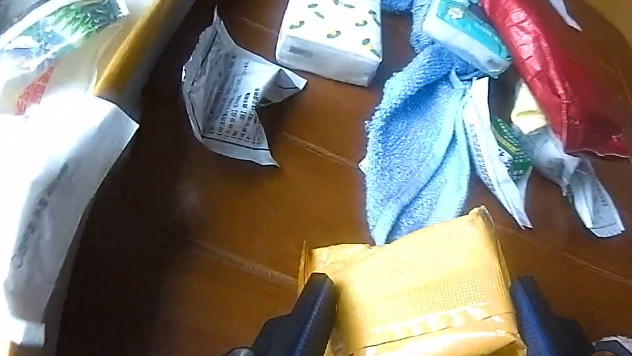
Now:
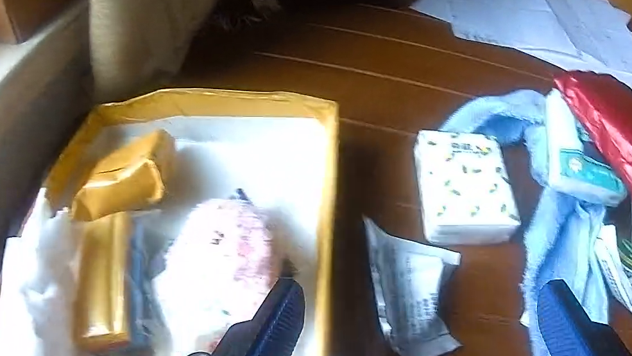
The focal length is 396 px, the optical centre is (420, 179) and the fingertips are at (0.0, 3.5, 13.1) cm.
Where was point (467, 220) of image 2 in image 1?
[322, 40]
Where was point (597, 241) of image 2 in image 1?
[467, 103]
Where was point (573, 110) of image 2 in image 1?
out of view
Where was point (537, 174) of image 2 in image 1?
[416, 39]
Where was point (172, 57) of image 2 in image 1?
out of view
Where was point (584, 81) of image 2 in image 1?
out of view
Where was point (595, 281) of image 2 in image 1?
[458, 151]
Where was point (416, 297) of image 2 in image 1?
[239, 92]
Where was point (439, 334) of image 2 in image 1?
[255, 145]
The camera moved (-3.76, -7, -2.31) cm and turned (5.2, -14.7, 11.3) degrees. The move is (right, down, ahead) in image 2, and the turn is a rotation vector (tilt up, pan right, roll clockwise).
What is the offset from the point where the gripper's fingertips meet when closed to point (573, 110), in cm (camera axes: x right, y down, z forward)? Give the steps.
Same point in image 1: out of view, so can't triangulate
Depth by eye ≈ 24.2 cm
Right of the camera ≈ 9.9 cm
Down from the camera ≈ -4.4 cm
Offset = (right, down, depth) − fingertips = (9.9, -4.4, 24.2) − (0.0, 3.5, 13.1) = (9.9, -7.9, 11.1) cm
Would the fingertips close on that exact spot? no
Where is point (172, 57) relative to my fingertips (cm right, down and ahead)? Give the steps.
Same point in image 1: out of view, so can't triangulate
Depth by eye ≈ 25.1 cm
Right of the camera ≈ -19.1 cm
Down from the camera ≈ -9.4 cm
Offset = (right, down, depth) − fingertips = (-19.1, -9.4, 25.1) − (0.0, 3.5, 13.1) = (-19.1, -12.9, 12.0) cm
Would the fingertips close on that exact spot? no
